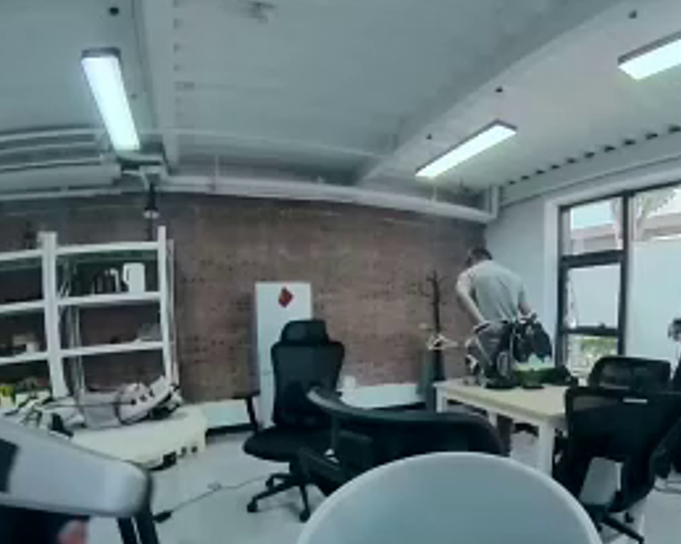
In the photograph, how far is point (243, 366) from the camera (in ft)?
13.997

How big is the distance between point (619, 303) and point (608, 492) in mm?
3667

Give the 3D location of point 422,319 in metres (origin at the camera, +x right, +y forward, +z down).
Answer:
(1.004, 4.919, 0.567)

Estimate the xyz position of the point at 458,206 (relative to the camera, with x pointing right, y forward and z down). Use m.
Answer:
(1.420, 4.918, -0.858)

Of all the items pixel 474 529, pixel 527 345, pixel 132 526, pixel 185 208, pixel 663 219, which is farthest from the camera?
pixel 185 208

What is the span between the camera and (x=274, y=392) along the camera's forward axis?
2.716 metres

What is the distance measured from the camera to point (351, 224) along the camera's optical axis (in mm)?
4757

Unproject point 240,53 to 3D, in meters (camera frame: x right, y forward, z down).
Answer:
(-0.694, 2.725, -1.462)

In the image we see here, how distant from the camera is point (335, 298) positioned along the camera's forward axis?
4.629m

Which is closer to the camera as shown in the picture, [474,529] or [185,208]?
[474,529]

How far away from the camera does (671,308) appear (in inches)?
118.54

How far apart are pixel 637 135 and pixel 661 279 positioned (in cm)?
143.4

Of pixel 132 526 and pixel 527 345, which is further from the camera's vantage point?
pixel 527 345

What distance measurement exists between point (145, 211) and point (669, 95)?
14.398ft

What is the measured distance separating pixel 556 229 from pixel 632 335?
5.228ft

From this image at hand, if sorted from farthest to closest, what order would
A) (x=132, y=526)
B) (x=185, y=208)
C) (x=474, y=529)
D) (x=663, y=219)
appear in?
1. (x=185, y=208)
2. (x=663, y=219)
3. (x=132, y=526)
4. (x=474, y=529)

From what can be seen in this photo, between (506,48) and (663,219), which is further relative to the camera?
(663,219)

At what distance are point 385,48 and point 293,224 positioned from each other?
226.8 cm

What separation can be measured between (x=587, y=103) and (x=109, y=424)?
378.8cm

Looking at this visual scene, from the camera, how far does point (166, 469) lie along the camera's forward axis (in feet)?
10.209

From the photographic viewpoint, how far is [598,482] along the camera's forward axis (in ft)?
2.513

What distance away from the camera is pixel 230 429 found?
4.152m

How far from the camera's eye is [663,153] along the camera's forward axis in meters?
2.994
